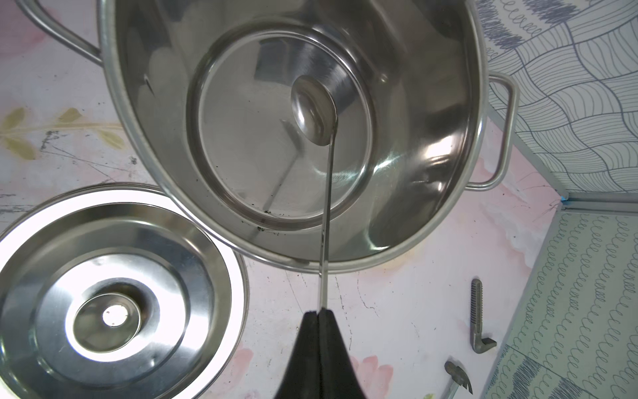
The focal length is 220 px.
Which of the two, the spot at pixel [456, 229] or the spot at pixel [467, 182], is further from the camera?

The spot at pixel [456, 229].

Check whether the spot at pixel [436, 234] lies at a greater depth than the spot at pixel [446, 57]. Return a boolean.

True

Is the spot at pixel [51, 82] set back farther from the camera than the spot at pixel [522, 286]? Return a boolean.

False

